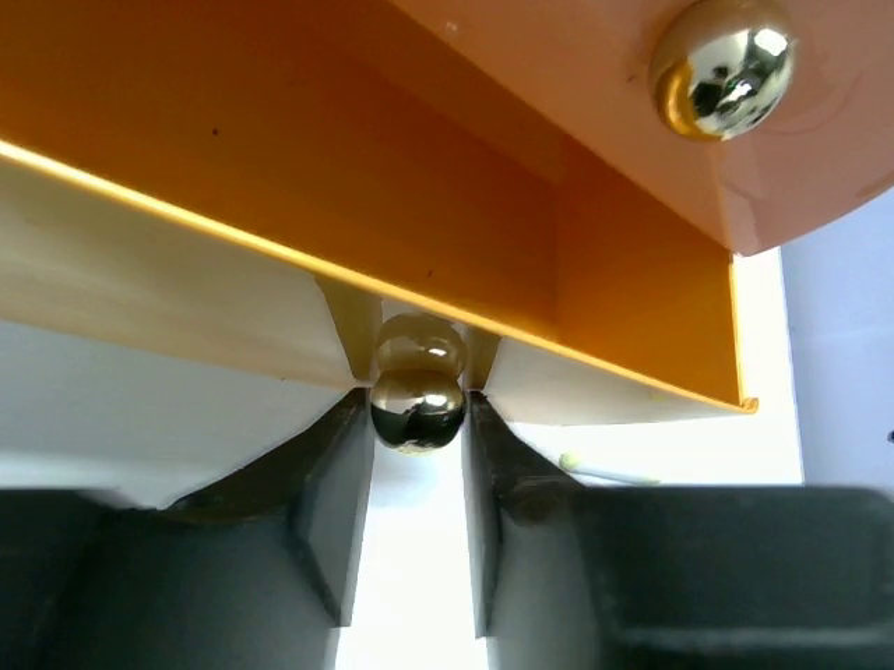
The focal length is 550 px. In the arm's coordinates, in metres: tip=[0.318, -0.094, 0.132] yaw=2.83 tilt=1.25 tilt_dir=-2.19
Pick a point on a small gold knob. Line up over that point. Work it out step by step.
Small gold knob: pixel (721, 69)
Going straight down, the gripper lands at: (232, 429)
Offset right in the image: about -0.010 m (as if seen from straight overhead; perspective puts the point's pixel right of the landing spot)
Offset up in the image: about 0.045 m
Image right, in the arm's axes = (cos(yaw), sin(yaw)) = (cos(2.83), sin(2.83)) = (-0.952, 0.307)
Image up, in the arm's axes = (-sin(yaw), cos(yaw)) = (-0.307, -0.952)
Move = offset right * image right + offset up * image up = -0.010 * (-0.952, 0.307) + 0.045 * (-0.307, -0.952) = (-0.004, -0.046) m
Target = tip + move = (0.318, -0.094) + (-0.004, -0.046) = (0.314, -0.140) m
Length of the move = sqrt((-0.004)^2 + (-0.046)^2) = 0.046 m
Lined up before the move (within 0.02 m)? 0.046 >= 0.02, so no
